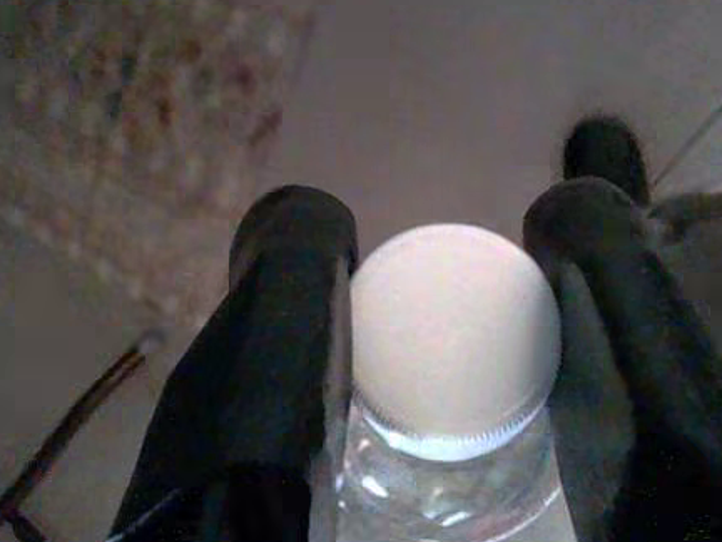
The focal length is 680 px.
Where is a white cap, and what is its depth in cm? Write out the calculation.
Position in the image: (453, 308)
Edges: (455, 224), (455, 460)
Apparent size = 460 - 224 = 236 px
Physical size ≈ 2.9 cm
Distance from the camera = focal length · physical size / apparent size = 680 · 2.9 / 236 = 8.4 cm
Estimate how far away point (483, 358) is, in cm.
8.0
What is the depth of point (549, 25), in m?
0.60
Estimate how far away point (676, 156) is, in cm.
57.4
